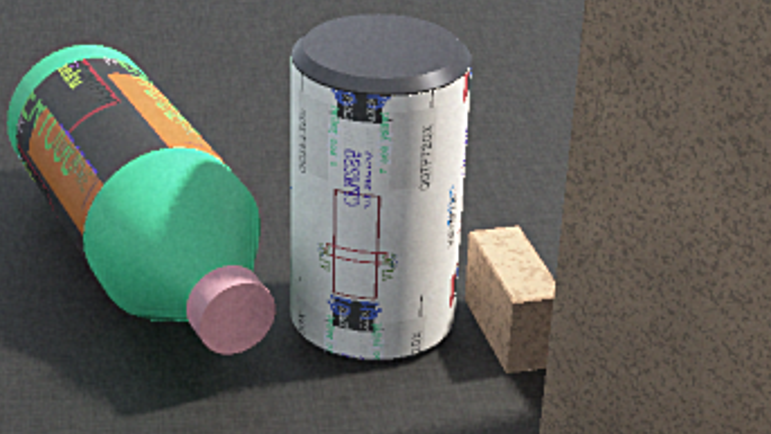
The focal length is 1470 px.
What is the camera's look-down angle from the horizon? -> 30°
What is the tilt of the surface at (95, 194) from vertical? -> 35°
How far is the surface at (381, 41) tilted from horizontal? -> 0°
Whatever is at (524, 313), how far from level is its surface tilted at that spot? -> 89°
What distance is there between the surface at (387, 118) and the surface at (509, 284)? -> 9 centimeters
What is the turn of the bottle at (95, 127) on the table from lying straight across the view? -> 62°
